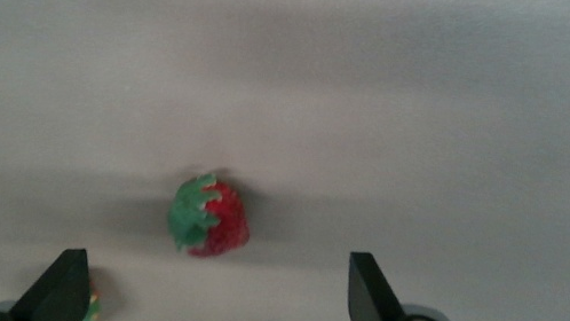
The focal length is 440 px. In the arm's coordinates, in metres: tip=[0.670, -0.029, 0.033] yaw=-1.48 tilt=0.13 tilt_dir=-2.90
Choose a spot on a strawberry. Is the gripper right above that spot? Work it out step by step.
Strawberry: pixel (207, 221)
Going straight down, the gripper lands at: (224, 243)
Offset right in the image ≈ -0.006 m
Offset up in the image ≈ 0.010 m
Image right, in the arm's axes = (cos(yaw), sin(yaw)) = (cos(-1.48), sin(-1.48)) = (0.091, -0.996)
Image up, in the arm's axes = (-sin(yaw), cos(yaw)) = (0.996, 0.091)
Move = offset right * image right + offset up * image up = -0.006 * (0.091, -0.996) + 0.010 * (0.996, 0.091) = (0.009, 0.007) m
Goal = tip + move = (0.670, -0.029) + (0.009, 0.007) = (0.679, -0.022) m
Length of the move = sqrt(0.009^2 + 0.007^2) = 0.011 m
Lined up (within 0.02 m)? 0.011 < 0.02, so yes
